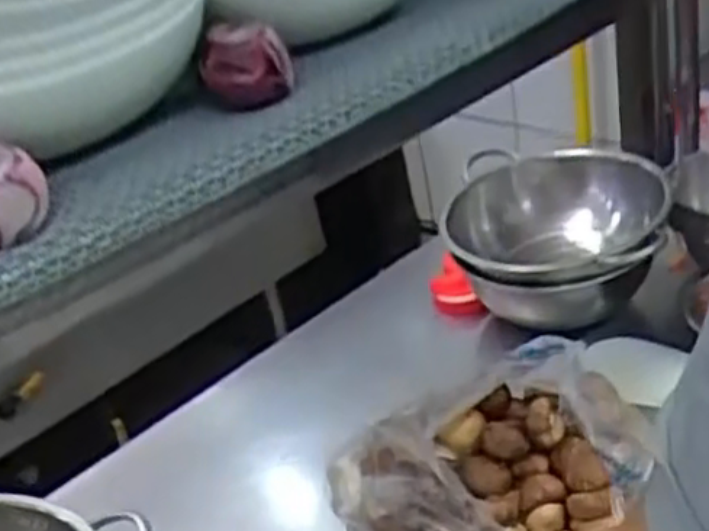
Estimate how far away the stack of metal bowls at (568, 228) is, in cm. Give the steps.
Edge pixels: (439, 234), (665, 234)
Actual size ≈ 26.7 cm
Size in pixels = 665 − 439 = 226 px
Focal length ≈ 990 px
Distance = focal length × actual size / size in pixels = 990 × 26.7 / 226 = 117.0 cm
